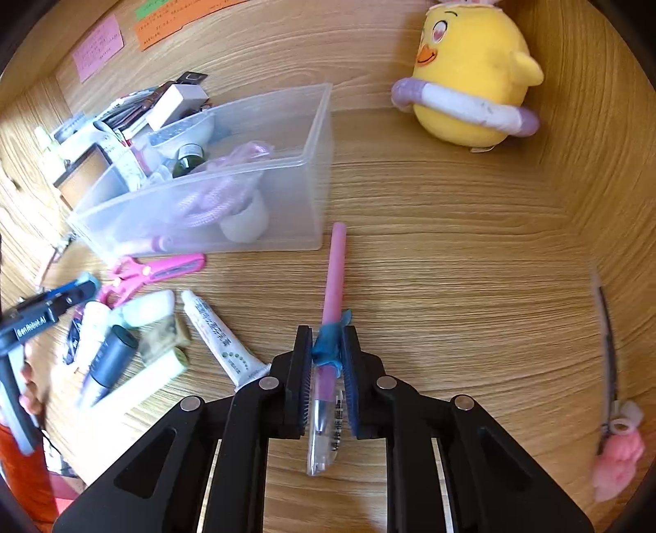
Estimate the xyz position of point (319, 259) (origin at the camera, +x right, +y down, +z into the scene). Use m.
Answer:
(-0.002, -0.008, 0.168)

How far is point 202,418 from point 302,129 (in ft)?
0.879

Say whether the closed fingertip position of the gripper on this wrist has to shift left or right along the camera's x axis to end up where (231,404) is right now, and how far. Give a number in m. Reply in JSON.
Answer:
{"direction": "left", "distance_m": 0.028}

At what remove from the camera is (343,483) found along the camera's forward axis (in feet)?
0.290

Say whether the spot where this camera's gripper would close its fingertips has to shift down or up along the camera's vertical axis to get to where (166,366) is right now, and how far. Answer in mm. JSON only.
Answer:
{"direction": "down", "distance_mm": 21}

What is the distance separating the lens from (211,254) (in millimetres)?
188

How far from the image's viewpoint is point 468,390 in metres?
0.104

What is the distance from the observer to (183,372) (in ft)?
0.440

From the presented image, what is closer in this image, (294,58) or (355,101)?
(294,58)

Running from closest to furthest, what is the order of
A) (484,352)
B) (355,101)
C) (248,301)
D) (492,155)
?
(484,352) < (248,301) < (492,155) < (355,101)

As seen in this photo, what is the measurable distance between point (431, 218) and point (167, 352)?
0.202 metres

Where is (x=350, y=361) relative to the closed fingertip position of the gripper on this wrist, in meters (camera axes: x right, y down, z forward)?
(0.009, -0.004, -0.042)

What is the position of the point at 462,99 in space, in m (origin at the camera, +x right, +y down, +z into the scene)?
(0.111, -0.137, 0.144)

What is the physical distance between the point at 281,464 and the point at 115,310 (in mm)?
173

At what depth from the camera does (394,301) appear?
0.467 ft

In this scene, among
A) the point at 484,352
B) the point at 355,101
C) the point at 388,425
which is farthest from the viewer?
the point at 355,101

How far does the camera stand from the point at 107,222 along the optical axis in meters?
0.158

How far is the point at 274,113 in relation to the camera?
0.737 ft

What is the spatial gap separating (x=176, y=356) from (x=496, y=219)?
0.806 feet

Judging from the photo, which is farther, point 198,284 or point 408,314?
point 198,284

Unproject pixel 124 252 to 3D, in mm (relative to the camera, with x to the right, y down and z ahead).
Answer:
(-202, -20, 199)

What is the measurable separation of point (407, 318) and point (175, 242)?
18.0 cm

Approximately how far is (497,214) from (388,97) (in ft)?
0.811

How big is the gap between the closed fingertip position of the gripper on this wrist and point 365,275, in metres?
0.050

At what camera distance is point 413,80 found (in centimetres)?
17.1

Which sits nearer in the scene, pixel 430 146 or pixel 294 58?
pixel 430 146

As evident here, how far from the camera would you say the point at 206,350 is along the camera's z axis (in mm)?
142
